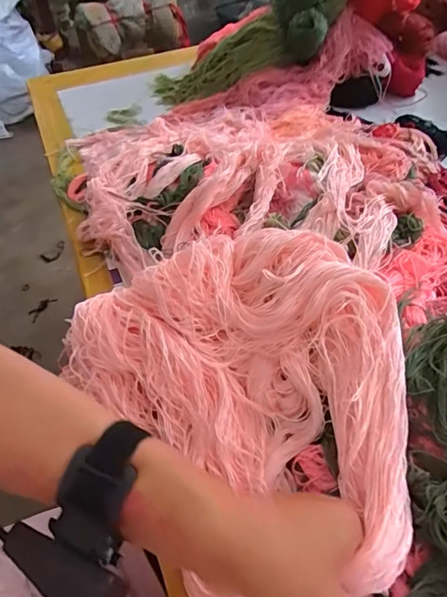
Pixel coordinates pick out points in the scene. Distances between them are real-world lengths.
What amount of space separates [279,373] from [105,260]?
262mm

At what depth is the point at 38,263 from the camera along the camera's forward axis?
1524 mm

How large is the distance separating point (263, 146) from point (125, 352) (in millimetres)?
273

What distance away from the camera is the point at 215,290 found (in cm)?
39.2

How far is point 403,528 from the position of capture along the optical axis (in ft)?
0.899

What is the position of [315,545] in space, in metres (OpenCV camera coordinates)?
(0.047, 0.126, 0.232)

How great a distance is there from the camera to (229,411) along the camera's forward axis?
1.176ft

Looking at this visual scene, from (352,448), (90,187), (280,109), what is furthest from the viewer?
(280,109)

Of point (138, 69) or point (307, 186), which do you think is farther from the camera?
point (138, 69)

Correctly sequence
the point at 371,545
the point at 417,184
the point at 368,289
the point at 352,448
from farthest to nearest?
the point at 417,184 > the point at 368,289 > the point at 352,448 > the point at 371,545

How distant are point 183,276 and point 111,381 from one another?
11.1 centimetres

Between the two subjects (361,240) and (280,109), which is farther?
(280,109)

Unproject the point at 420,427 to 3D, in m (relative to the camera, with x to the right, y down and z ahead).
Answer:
(0.139, 0.091, 0.321)

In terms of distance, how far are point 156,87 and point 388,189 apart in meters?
0.550

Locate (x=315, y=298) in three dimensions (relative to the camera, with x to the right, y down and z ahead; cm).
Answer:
(7.3, 0.0, 36.4)

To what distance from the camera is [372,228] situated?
422 millimetres

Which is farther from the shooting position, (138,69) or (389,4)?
(138,69)

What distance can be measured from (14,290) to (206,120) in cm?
109.7

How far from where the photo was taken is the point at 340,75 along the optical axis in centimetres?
74.1

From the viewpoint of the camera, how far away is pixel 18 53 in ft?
6.988

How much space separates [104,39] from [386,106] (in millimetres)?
1508

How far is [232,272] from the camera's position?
0.402m

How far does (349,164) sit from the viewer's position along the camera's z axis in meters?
0.505
